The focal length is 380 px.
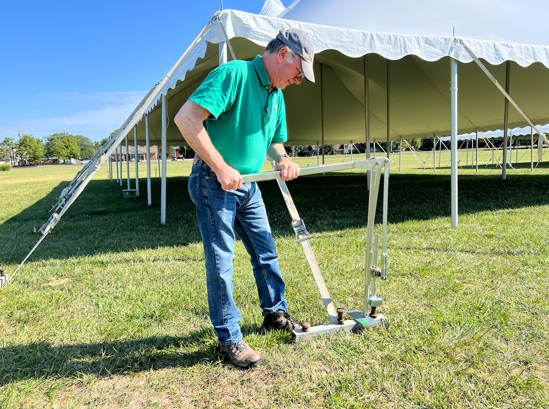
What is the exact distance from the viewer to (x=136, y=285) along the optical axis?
3.16 m

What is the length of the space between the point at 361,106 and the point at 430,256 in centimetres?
1000

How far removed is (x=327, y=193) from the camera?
9172 mm

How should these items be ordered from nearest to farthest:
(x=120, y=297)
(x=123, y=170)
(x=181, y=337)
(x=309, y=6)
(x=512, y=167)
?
(x=181, y=337) → (x=120, y=297) → (x=309, y=6) → (x=512, y=167) → (x=123, y=170)

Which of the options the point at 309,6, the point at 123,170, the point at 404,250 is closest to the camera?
the point at 404,250

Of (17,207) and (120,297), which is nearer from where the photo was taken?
(120,297)

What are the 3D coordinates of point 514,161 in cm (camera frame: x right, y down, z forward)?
(1711, -307, 2700)

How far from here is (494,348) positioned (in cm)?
204

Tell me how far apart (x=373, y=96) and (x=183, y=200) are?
665cm

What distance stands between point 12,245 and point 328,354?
4.58m

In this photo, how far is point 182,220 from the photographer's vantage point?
6145mm

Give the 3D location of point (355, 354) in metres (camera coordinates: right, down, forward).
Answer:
(0.44, 0.81, 2.04)

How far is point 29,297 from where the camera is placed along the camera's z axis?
291 cm

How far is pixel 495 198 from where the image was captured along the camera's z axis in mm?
7297

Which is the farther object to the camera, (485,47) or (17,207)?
(17,207)

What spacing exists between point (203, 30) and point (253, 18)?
560mm

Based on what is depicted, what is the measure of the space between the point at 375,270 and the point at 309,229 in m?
2.83

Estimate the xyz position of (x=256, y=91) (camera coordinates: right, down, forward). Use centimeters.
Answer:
(-9, -56, 188)

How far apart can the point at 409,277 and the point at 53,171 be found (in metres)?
40.5

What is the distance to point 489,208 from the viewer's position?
610cm

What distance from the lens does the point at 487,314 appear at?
7.94 ft

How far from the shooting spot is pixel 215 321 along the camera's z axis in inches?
77.4

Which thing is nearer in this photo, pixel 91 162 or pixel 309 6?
pixel 91 162
